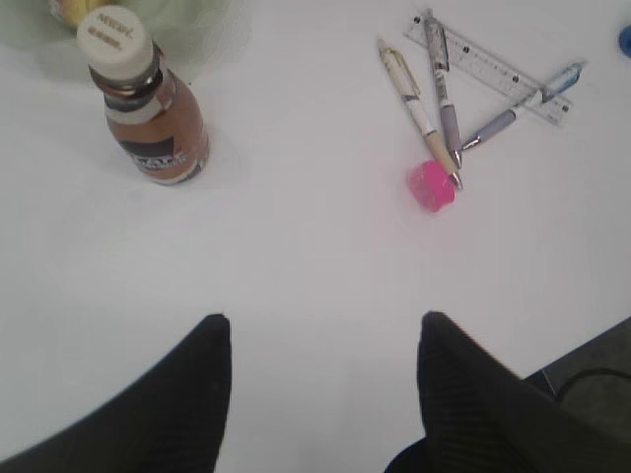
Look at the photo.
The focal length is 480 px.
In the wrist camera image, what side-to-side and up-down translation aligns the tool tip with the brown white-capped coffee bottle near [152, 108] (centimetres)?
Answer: 9.5 centimetres left; 3.4 centimetres up.
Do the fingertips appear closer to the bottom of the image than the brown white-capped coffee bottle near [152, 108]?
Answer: Yes.
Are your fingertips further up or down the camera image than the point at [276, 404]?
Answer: Up.
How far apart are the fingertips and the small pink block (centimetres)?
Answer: Roughly 26.8 centimetres.
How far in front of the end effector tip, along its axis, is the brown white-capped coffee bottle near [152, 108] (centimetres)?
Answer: Roughly 17.3 centimetres.
